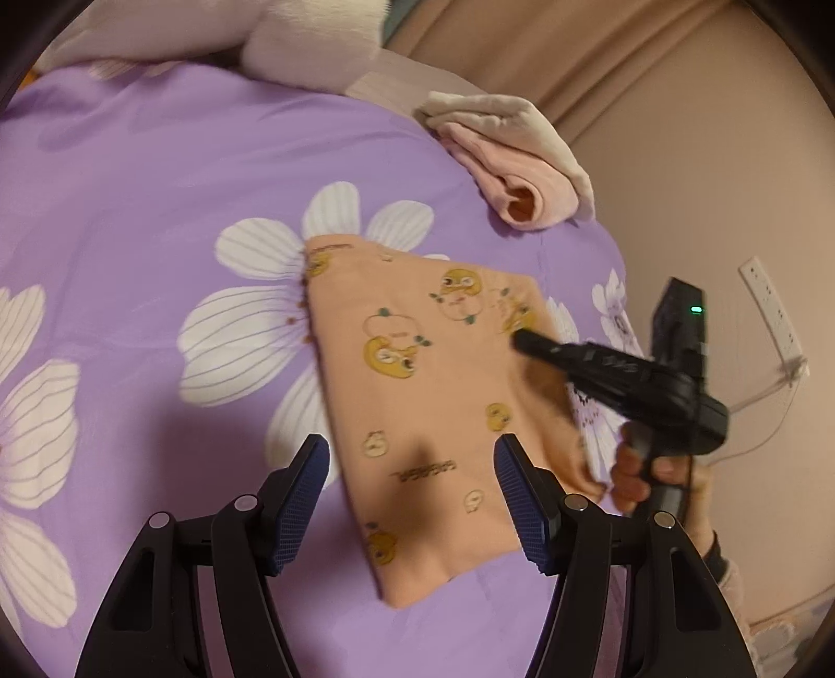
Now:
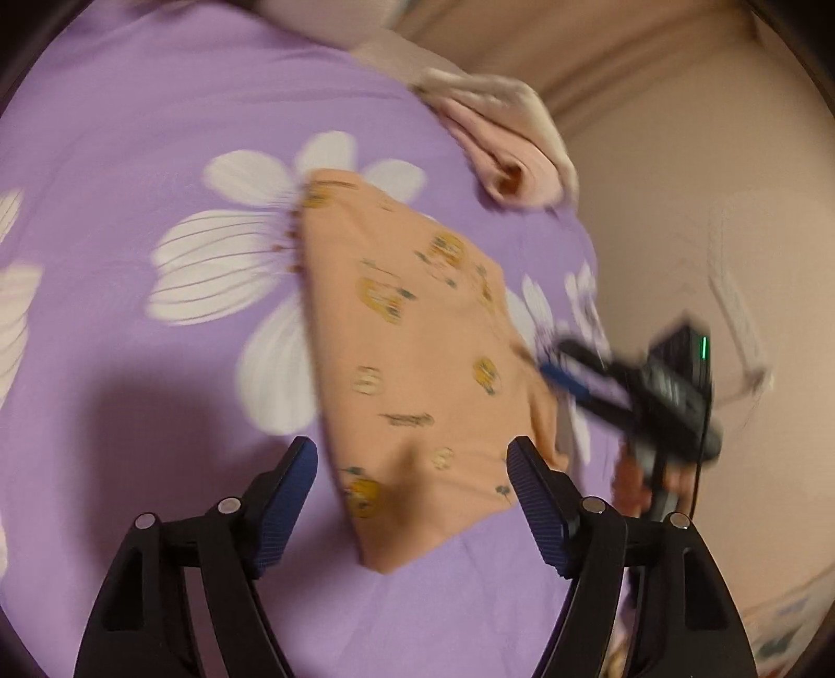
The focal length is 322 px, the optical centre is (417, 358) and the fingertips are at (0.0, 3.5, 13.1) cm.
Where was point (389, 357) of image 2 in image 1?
[399, 415]
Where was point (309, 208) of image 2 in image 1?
[312, 277]
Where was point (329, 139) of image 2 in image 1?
[333, 192]
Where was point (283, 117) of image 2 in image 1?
[285, 176]
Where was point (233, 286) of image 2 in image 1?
[255, 363]
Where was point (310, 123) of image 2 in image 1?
[313, 178]
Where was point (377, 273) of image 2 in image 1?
[382, 332]
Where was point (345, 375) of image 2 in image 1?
[355, 441]
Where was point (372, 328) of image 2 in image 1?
[380, 392]
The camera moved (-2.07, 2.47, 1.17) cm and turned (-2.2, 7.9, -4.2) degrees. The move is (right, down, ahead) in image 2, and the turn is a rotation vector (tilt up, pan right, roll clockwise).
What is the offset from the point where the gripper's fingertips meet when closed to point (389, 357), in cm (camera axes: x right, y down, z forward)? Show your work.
In image 1: (399, 415)
Lens distortion: small
Corrected for the turn = (399, 415) rotated by (2.2, -7.9, 4.2) degrees = (350, 400)
Shift in y = 400 - 357 = 43 px
Pixels from centre = 400 - 358 = 42 px
Depth = (focal length · move down - pixels from centre · move ahead) / shift = (322 · 2.47 - 42 · 1.17) / 43 = (795.34 - 49.14) / 43 = 746.2 / 43 = 17.4 cm
Right of the camera = (x - centre x) · depth / focal length = (389 - 417) · 17.4 / 322 = -1.5 cm
Down from the camera = (y - centre y) · depth / focal length = (357 - 358) · 17.4 / 322 = -0.1 cm
From the fingertips = (right, down, depth) - fingertips = (-1.5, -0.1, 17.4) - (0.0, 3.5, 13.1) = (-1.5, -3.6, 4.3) cm
Between the fingers? no
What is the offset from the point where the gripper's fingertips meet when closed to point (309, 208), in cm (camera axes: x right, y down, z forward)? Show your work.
In image 1: (312, 277)
Lens distortion: too large to triangulate
Estimated depth ≈ 16.6 cm
Right of the camera ≈ -6.3 cm
Down from the camera ≈ -8.8 cm
From the fingertips = (right, down, depth) - fingertips = (-6.3, -8.8, 16.6) - (0.0, 3.5, 13.1) = (-6.3, -12.3, 3.5) cm
Between the fingers? no
